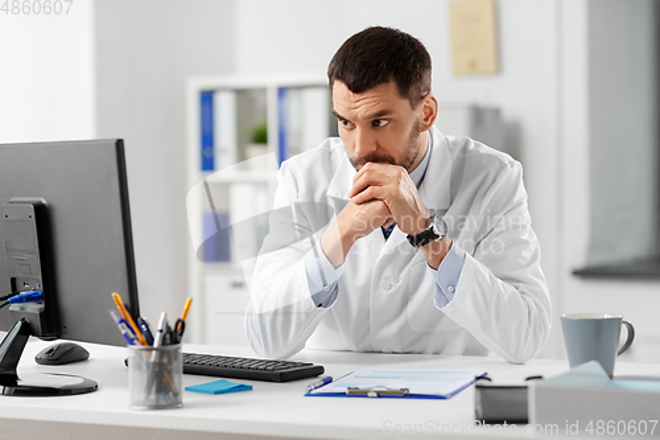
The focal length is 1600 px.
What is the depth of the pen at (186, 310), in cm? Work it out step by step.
Edge pixels: (190, 297), (182, 320)
True span across the view: about 4.0 cm
Span in pixels = sqrt((190 - 182)^2 + (320 - 297)^2) = 24 px
Distance from the camera = focal length * true span / span in pixels = 1600 * 4.0 / 24 = 266.7 cm
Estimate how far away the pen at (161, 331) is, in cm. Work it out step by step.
Edge pixels: (165, 311), (156, 347)
True span across the view: about 6.2 cm
Span in pixels = sqrt((165 - 156)^2 + (347 - 311)^2) = 37 px
Distance from the camera = focal length * true span / span in pixels = 1600 * 6.2 / 37 = 268.1 cm
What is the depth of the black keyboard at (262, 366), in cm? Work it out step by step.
Edge pixels: (182, 362), (322, 374)
True span across the view: about 25.6 cm
Span in pixels = sqrt((322 - 182)^2 + (374 - 362)^2) = 141 px
Distance from the camera = focal length * true span / span in pixels = 1600 * 25.6 / 141 = 290.5 cm
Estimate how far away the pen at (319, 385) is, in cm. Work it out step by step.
Edge pixels: (306, 390), (332, 377)
True span across the view: about 5.1 cm
Span in pixels = sqrt((332 - 306)^2 + (390 - 377)^2) = 29 px
Distance from the camera = focal length * true span / span in pixels = 1600 * 5.1 / 29 = 281.4 cm
